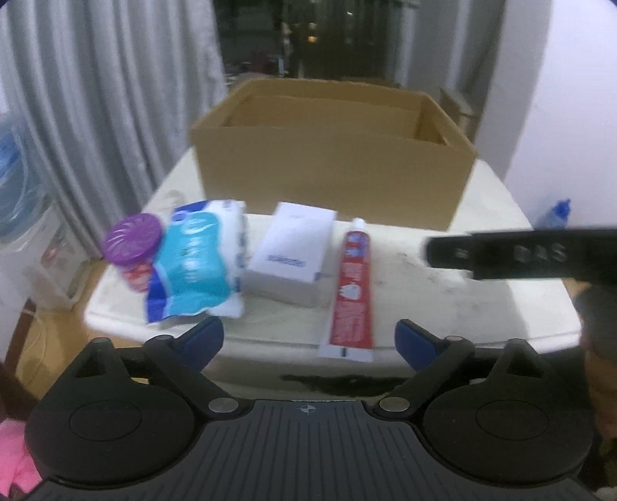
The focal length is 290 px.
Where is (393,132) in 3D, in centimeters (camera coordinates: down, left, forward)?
(-18.4, -12.8, 41.0)

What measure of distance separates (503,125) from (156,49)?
1.111 m

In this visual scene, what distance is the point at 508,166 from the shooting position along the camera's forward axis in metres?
0.816

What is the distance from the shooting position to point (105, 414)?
0.044 meters

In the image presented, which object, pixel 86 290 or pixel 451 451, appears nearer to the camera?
pixel 451 451

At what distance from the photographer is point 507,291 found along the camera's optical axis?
0.247 m

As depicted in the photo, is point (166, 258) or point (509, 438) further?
point (166, 258)

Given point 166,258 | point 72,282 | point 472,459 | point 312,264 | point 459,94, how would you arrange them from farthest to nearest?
point 459,94
point 72,282
point 312,264
point 166,258
point 472,459

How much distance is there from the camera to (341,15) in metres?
1.669

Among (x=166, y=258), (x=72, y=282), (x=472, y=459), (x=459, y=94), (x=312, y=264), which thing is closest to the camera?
(x=472, y=459)

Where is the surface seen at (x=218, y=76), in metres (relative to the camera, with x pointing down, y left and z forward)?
(-0.479, 0.260, 0.659)

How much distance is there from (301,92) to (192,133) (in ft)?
0.728

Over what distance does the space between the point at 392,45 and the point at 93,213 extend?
234.2 centimetres

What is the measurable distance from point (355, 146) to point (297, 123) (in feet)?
0.767

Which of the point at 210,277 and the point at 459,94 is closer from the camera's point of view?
the point at 210,277

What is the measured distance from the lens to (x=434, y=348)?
0.312ft

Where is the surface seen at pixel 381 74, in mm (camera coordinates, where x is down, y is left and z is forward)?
(-1474, -588, 2036)

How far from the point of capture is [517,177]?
0.811 m

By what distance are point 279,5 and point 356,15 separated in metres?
1.088

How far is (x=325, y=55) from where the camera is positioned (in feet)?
6.360

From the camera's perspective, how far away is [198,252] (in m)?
0.193

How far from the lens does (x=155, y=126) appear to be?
22.94 inches

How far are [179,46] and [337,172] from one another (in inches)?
23.18
